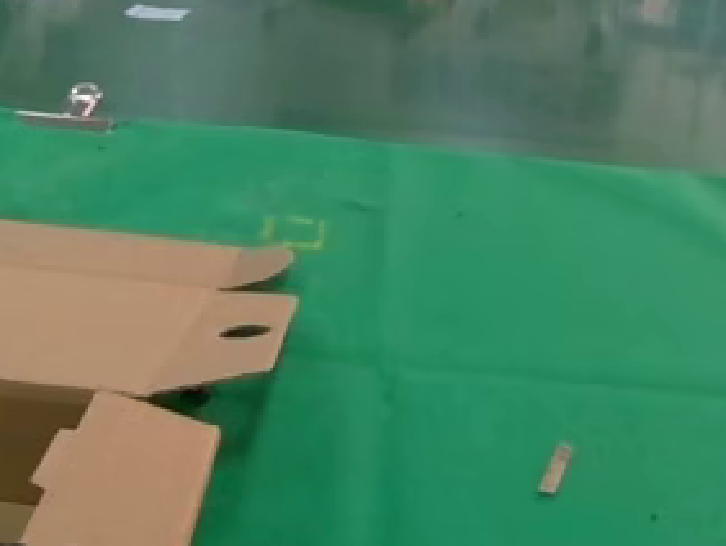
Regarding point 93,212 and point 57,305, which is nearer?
point 57,305

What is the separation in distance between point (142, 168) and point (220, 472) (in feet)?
1.019

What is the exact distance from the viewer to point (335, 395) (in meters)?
0.502

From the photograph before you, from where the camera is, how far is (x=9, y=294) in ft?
1.713

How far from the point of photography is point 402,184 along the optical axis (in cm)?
70.4

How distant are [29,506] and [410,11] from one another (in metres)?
3.207

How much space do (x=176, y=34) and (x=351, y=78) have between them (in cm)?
62.8

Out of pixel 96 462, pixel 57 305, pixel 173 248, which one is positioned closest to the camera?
pixel 96 462

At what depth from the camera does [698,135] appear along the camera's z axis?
2.771 m

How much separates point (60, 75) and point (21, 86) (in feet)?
0.406

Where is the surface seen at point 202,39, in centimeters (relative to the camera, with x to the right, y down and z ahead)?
(-50.9, -73.5, 311.5)

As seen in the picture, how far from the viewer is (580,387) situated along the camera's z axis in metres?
0.523

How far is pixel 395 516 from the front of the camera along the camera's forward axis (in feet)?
1.436

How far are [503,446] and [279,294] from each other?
15.0 centimetres

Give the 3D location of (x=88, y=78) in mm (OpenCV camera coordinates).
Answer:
(-777, -549, 2789)

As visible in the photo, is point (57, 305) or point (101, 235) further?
point (101, 235)

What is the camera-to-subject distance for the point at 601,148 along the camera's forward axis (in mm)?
2659

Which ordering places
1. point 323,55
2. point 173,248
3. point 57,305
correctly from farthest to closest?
point 323,55 → point 173,248 → point 57,305

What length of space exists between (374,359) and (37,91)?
2.403 m

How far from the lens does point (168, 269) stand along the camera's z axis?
0.582 meters

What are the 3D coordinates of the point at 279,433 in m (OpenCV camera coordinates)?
(-0.039, 0.072, 0.474)

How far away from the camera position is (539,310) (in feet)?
1.906

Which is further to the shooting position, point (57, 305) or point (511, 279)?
point (511, 279)
